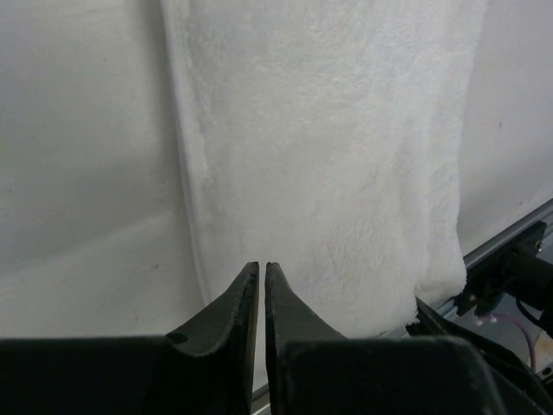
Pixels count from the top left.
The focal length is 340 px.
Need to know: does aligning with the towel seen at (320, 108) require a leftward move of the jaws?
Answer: No.
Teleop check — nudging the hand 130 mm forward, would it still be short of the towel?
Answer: No.
